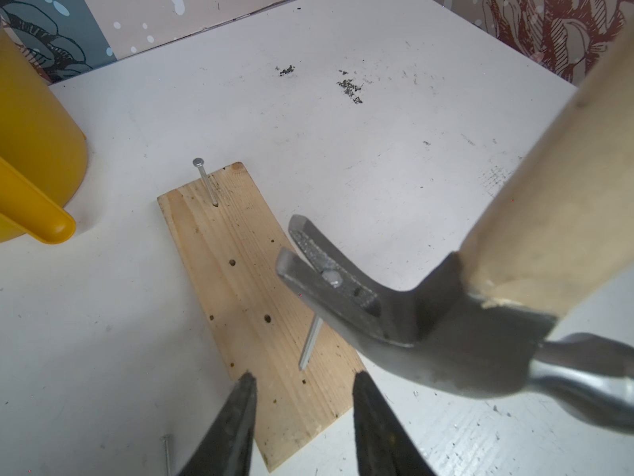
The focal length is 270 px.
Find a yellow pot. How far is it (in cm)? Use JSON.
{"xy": [4, 141], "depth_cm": 19.0}
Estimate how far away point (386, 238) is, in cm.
26.5
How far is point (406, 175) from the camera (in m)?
0.302
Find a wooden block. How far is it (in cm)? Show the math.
Position in the image: (229, 238)
Endpoints: (215, 172), (321, 431)
Apparent size = √((321 - 215)² + (431 - 172)²) = 280 px
Actual size ≈ 20.0 cm
Depth = focal length × actual size / apparent size = 270 × 20.0 / 280 = 19.3 cm
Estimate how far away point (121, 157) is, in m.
0.293
